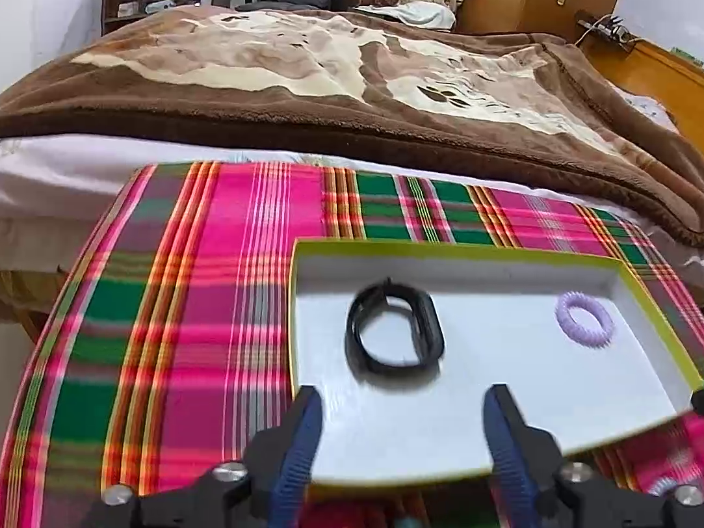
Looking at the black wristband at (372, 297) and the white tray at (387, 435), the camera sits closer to the white tray.
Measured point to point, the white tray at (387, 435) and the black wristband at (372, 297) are 8.4 centimetres apart.
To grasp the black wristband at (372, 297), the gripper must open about 5.3 centimetres.
